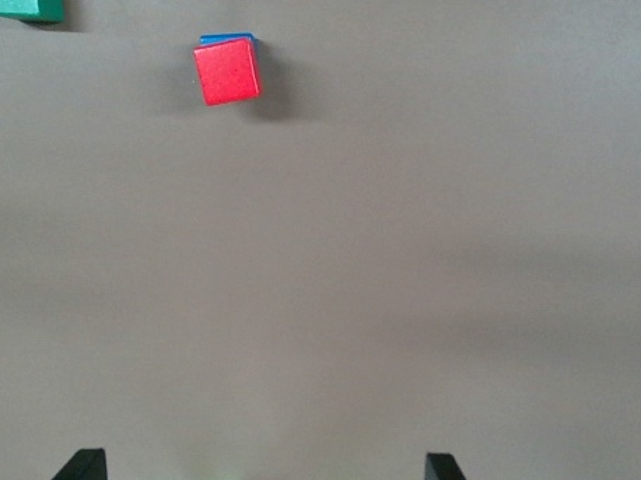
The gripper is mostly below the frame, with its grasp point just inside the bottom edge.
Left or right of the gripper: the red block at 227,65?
left
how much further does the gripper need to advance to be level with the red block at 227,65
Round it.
33cm
